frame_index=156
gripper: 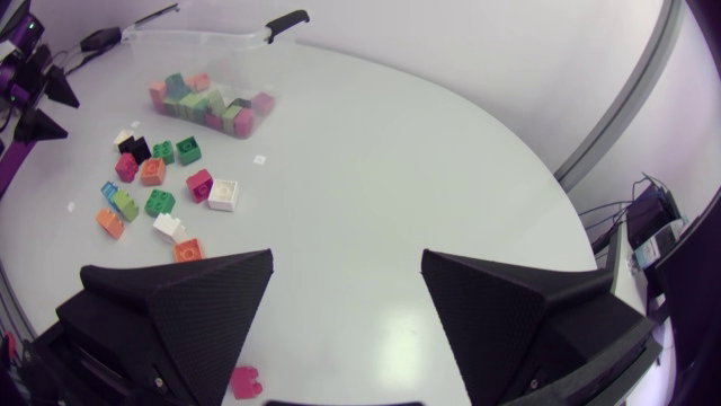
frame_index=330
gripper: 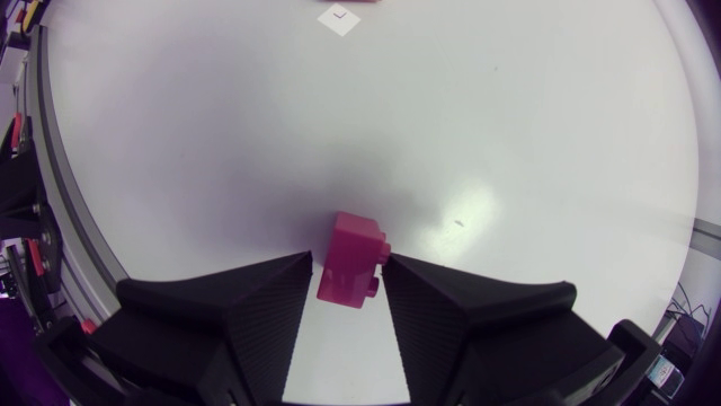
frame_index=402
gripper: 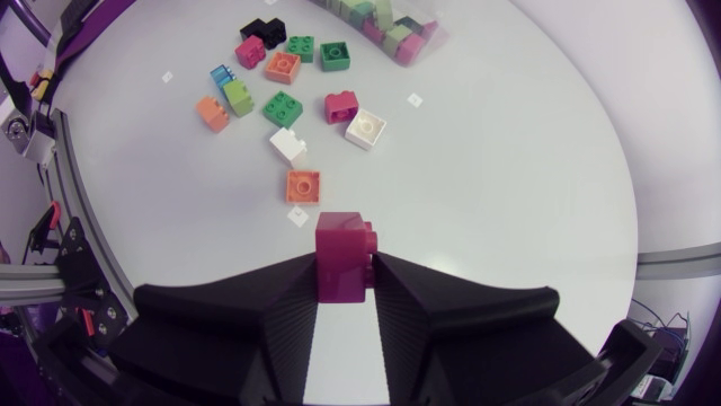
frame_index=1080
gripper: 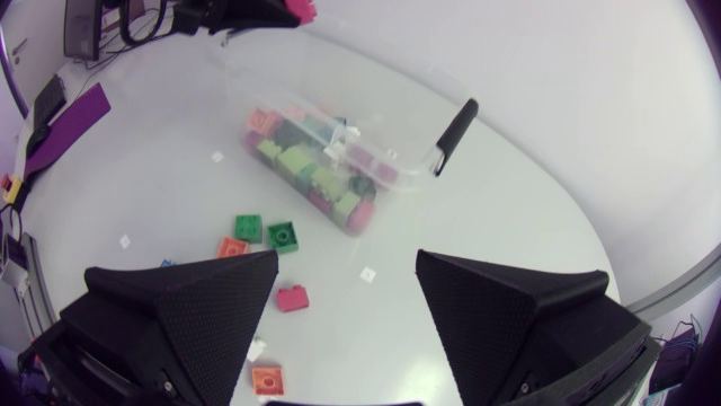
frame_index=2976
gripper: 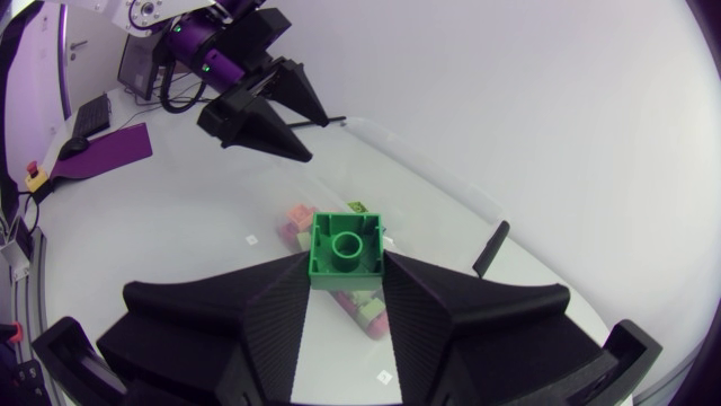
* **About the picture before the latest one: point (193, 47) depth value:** 55cm
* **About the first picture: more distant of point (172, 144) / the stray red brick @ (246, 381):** point (172, 144)
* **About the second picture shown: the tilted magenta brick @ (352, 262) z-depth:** 10cm
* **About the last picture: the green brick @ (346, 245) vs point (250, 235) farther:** point (250, 235)
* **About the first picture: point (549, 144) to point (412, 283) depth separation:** 41cm
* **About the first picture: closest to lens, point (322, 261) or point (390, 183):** point (322, 261)
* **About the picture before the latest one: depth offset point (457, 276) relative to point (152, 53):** -45cm
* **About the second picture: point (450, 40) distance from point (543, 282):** 16cm
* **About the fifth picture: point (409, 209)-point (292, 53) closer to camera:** point (409, 209)
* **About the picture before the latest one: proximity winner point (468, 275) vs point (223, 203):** point (468, 275)
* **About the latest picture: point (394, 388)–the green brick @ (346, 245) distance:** 25cm
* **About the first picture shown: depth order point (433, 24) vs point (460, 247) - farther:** point (433, 24)
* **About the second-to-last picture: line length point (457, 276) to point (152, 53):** 90cm
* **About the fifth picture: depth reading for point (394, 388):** 24cm
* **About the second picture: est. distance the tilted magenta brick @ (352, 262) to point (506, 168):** 10cm
